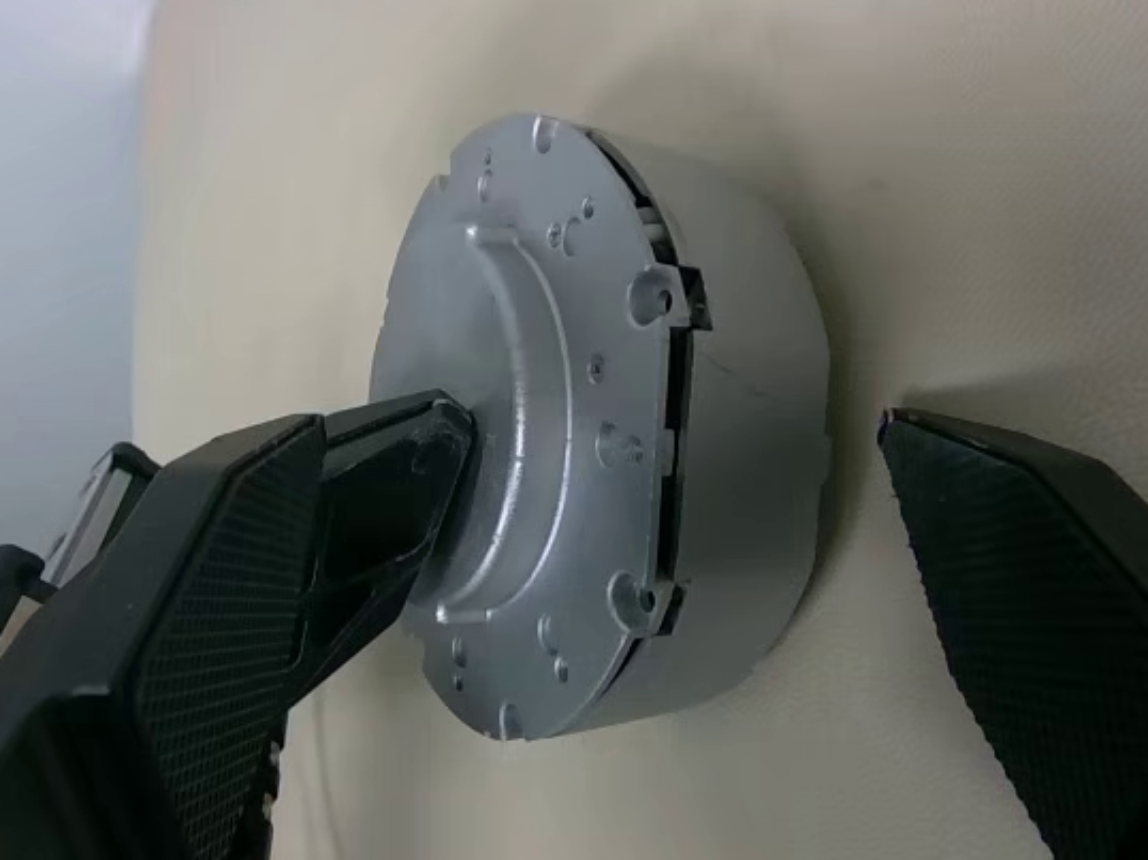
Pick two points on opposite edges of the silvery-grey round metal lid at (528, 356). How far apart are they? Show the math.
Actual size: about 8.1 cm
Endpoints: (500, 737), (547, 118)
Size in pixels = sqrt((547 - 500)^2 + (737 - 118)^2) = 621 px
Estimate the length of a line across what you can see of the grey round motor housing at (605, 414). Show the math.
Actual size: about 7.4 cm
Endpoints: (565, 121), (647, 715)
Size in pixels = sqrt((647 - 565)^2 + (715 - 121)^2) = 600 px
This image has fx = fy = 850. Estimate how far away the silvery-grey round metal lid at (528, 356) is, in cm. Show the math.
Depth = focal length * actual size / size in pixels = 850 * 8.1 / 621 = 11.1 cm
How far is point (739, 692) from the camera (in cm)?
11.6
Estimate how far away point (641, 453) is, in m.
0.090
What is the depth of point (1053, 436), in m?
0.087
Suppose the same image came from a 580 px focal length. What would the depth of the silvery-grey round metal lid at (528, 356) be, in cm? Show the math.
Depth = focal length * actual size / size in pixels = 580 * 8.1 / 621 = 7.6 cm
